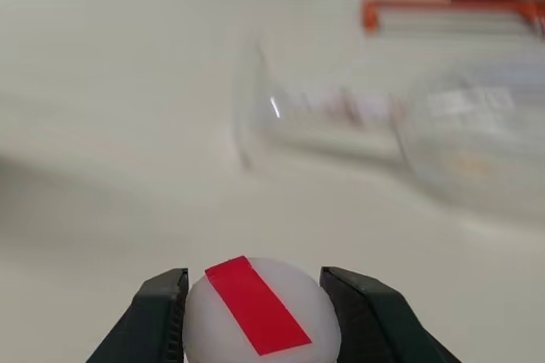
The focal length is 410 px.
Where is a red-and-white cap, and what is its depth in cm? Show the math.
Position in the image: (261, 335)
Endpoints: (188, 359), (332, 304)
Apparent size = √((332 − 188)² + (359 − 304)²) = 154 px
Real size ≈ 3.2 cm
Depth = focal length × real size ÷ apparent size = 410 × 3.2 ÷ 154 = 8.5 cm
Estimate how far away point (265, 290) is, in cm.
8.6
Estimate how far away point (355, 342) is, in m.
0.08
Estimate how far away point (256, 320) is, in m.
0.08
